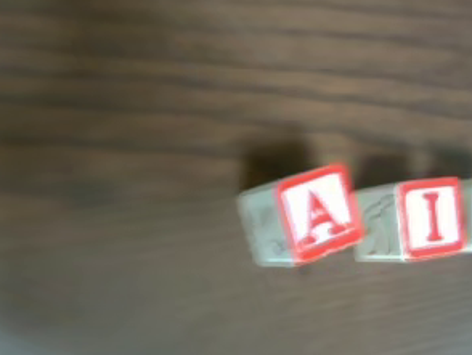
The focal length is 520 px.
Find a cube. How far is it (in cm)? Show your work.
Pixel: (301, 216)
Edge pixels: (248, 235), (355, 202)
Apparent span = sqrt((355 - 248)^2 + (235 - 202)^2) = 112 px
True span: about 4.2 cm
Distance from the camera = focal length * true span / apparent span = 520 * 4.2 / 112 = 19.5 cm
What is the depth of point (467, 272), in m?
0.245
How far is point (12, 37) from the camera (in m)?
0.183
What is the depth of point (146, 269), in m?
0.198
